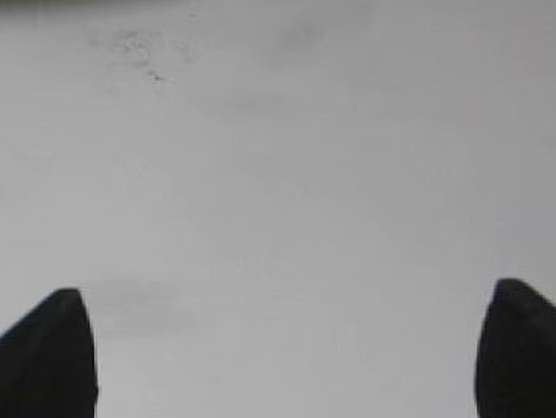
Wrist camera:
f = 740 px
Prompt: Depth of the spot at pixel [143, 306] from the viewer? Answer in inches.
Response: Maybe 14.3 in.

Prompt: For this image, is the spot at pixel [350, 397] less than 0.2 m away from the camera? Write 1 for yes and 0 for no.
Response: 0

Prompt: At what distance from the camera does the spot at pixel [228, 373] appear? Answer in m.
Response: It's about 0.347 m away.

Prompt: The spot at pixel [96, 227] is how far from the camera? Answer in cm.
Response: Estimated at 38.9 cm.

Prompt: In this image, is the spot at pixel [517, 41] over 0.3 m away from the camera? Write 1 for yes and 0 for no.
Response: 1

